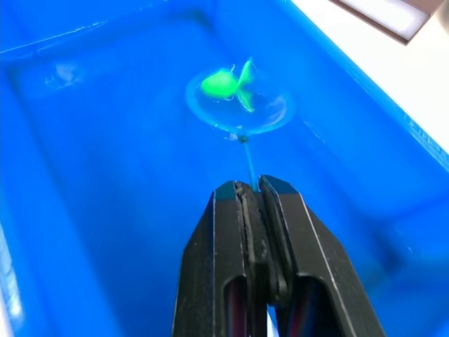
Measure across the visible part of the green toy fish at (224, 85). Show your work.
True size: about 2.8 cm
Opposite edges: (201, 87), (242, 85)
Size in the image = sqrt((242 - 201)^2 + (87 - 85)^2) = 41 px
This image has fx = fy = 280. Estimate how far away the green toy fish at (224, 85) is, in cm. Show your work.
Distance from the camera = focal length * true size / size in the image = 280 * 2.8 / 41 = 19.1 cm
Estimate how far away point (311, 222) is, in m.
0.066
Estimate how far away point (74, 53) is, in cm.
20.0
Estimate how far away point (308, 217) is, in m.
0.067
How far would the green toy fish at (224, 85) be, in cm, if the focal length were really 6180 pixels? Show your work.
Distance from the camera = focal length * true size / size in the image = 6180 * 2.8 / 41 = 422.0 cm
